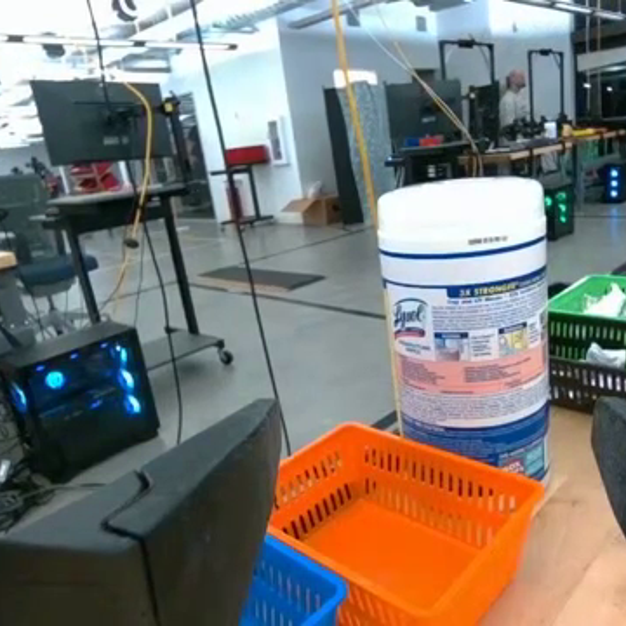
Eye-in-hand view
Query: If air were blown at the orange bin at (x=409, y=515) from the outside inward toward the photo's middle, which way would the orange bin at (x=409, y=515) be pushed, right or left?
Result: Left.
Query: To fix the centring error on the orange bin at (x=409, y=515), should the camera be rotated left or right?
Result: Right.
